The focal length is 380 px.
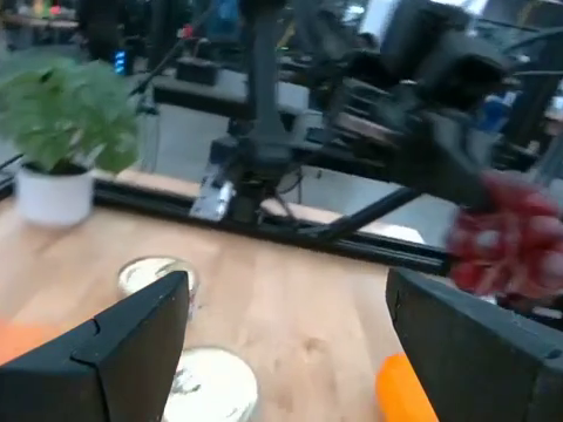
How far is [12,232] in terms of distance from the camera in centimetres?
47.0

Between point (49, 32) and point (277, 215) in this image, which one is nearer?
point (277, 215)

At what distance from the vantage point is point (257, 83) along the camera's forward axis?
21.63 inches

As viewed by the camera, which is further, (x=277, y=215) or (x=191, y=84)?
(x=191, y=84)

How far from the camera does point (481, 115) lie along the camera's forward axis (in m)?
0.323

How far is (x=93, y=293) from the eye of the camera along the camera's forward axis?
16.10 inches

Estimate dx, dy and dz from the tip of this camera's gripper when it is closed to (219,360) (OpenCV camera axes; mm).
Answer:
(-54, 107, 208)

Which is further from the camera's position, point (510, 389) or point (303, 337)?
point (303, 337)

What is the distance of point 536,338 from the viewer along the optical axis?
6.7 cm

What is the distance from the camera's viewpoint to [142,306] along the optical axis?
0.256ft

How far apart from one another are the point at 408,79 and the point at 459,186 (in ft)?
0.419

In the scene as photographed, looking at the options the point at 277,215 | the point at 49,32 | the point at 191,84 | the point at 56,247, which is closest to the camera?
the point at 56,247

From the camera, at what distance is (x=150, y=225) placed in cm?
57.6

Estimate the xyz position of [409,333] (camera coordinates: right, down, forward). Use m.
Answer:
(0.032, 0.030, 0.096)

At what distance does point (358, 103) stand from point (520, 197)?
0.397 ft

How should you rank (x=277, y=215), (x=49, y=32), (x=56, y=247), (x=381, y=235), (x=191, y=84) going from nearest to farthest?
(x=56, y=247)
(x=277, y=215)
(x=381, y=235)
(x=191, y=84)
(x=49, y=32)

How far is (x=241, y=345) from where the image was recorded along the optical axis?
39.9cm

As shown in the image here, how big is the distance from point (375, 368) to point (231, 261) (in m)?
0.234

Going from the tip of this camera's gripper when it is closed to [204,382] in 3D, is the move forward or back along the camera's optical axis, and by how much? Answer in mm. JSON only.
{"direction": "forward", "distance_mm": 184}

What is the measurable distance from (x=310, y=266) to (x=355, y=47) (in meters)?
0.309

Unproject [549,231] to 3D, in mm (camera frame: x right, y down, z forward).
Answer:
(159, 12, 238)

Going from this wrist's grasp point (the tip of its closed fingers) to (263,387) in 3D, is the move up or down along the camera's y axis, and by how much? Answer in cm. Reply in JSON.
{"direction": "down", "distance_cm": 14.7}

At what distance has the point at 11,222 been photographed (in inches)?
19.29

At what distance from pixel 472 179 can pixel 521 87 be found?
37.6cm

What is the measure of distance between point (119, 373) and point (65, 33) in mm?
5030

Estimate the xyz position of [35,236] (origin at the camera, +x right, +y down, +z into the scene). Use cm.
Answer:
(-32.6, 3.4, 47.8)

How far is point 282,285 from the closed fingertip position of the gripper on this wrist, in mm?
417
